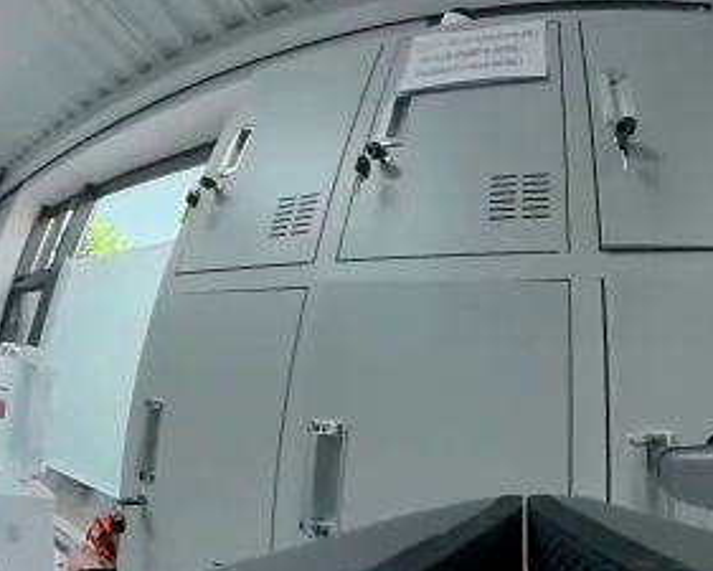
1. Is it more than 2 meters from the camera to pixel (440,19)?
no
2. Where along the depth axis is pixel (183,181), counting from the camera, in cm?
From the lens, pixel (183,181) is about 235.5 centimeters away.
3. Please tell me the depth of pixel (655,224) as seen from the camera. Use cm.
The depth of pixel (655,224) is 29.1 centimeters.
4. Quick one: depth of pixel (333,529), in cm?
The z-distance from the camera to pixel (333,529) is 33.3 centimeters.
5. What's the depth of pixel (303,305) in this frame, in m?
The depth of pixel (303,305) is 0.456 meters.
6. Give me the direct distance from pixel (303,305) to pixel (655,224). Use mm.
A string stretched from pixel (303,305) to pixel (655,224) would measure 389 millimeters.
